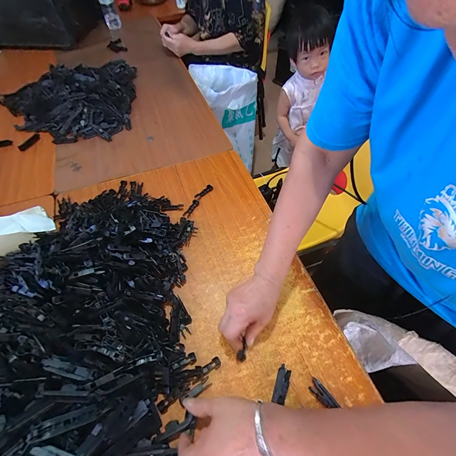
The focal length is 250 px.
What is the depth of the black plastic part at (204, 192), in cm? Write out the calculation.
Edge pixels: (195, 198), (211, 185)
True size ≈ 5.5 cm
Size in pixels = √((211 - 195)² + (198 - 185)²) = 21 px
Depth = focal length · true size / size in pixels = 250 · 5.5 / 21 = 65.5 cm
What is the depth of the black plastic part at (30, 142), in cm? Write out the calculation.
Edge pixels: (19, 150), (40, 134)
True size ≈ 7.8 cm
Size in pixels = √((40 - 19)² + (150 - 134)²) = 26 px
Depth = focal length · true size / size in pixels = 250 · 7.8 / 26 = 75.0 cm
